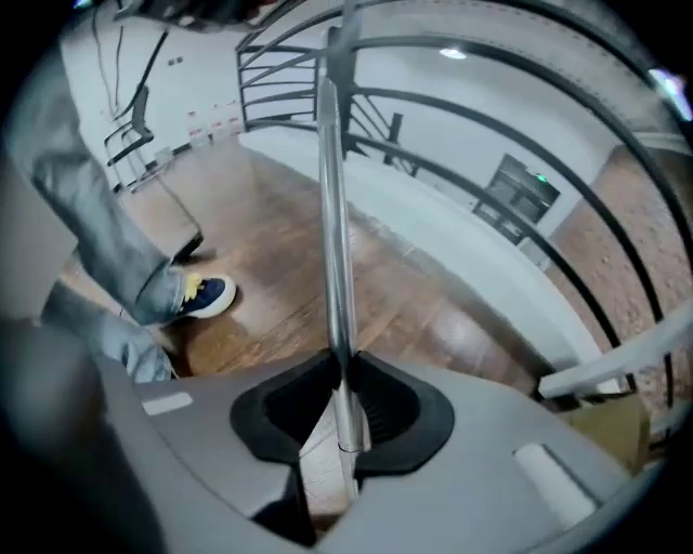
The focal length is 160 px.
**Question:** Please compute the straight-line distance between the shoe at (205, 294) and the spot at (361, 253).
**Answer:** Approx. 439 mm

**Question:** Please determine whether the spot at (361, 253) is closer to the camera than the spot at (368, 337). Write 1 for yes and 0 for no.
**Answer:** 0

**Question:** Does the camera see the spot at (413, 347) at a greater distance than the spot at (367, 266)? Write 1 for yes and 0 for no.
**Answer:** 0

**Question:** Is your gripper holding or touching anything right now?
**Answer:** Yes, its black-padded jaws are closed around a shiny metal rod.

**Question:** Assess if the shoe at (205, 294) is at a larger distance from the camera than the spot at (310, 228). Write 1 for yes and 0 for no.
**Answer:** 0

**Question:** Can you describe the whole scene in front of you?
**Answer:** Through a round fisheye view, you see a gripper with black pads on a shiny metal pole, over a brown wooden floor. A person wearing blue jeans and a dark shoe with yellow laces stands on the left, near a white wall. A curved dark railing runs along the right, with a lower area and dark doors with a green light above them visible beyond it.

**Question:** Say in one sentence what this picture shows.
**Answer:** A gripper grasps a shiny metal pole above a wooden floor, with a person in jeans on the left and a dark metal railing on the right.

